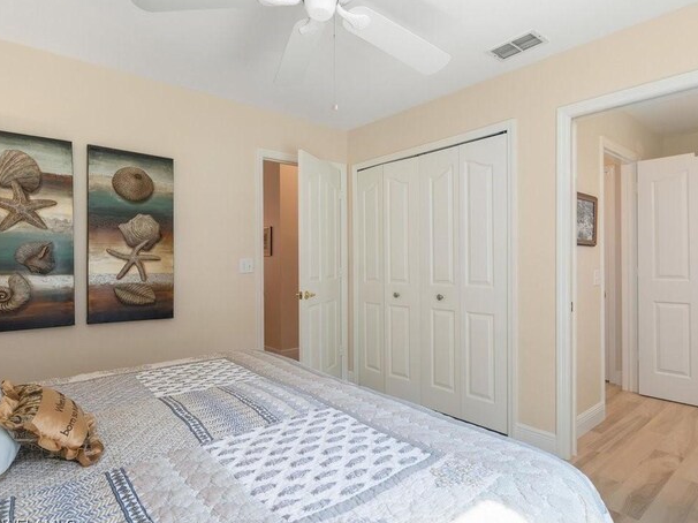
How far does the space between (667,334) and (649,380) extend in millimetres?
442

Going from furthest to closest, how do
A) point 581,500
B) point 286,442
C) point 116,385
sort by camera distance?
point 116,385 → point 286,442 → point 581,500

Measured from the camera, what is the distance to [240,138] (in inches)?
125

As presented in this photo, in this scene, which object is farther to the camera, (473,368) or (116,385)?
(473,368)

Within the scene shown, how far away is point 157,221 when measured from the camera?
274 centimetres

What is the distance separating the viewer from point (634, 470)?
227 centimetres

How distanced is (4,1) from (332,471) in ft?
8.47

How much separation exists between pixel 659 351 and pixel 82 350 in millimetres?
4464

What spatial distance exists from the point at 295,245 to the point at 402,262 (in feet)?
6.08

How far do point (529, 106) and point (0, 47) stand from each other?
3.09 m

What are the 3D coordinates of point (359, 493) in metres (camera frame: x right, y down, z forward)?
(0.02, 0.52, 0.89)

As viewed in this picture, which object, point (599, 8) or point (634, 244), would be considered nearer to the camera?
point (599, 8)

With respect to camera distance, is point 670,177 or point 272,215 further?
point 272,215

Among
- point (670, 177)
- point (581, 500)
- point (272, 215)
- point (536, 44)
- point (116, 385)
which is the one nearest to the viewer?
point (581, 500)

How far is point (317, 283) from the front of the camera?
3324mm

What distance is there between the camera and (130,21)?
2.08 metres

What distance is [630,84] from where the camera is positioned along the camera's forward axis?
6.88ft

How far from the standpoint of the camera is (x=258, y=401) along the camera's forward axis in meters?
1.44

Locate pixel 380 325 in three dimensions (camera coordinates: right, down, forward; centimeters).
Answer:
(28, 57, 355)

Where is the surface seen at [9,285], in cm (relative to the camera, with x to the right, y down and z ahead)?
(-186, 13, 223)

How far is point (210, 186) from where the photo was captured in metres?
3.03

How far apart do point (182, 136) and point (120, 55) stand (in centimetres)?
60

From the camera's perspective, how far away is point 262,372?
1838mm
